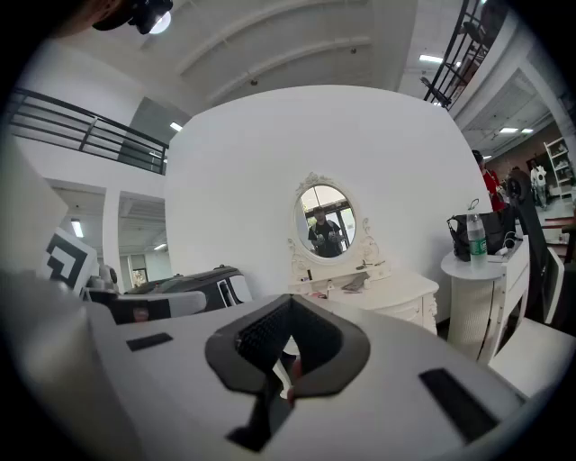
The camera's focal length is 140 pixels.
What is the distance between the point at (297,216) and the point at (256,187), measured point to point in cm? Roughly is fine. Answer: 46
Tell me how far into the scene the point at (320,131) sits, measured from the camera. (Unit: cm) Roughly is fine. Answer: 101
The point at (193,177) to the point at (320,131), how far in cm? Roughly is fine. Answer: 158
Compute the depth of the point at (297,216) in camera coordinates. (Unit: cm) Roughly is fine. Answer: 106
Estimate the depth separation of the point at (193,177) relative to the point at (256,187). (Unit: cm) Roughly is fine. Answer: 30
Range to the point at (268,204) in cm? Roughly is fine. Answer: 112
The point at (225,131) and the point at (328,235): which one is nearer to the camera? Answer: point at (328,235)
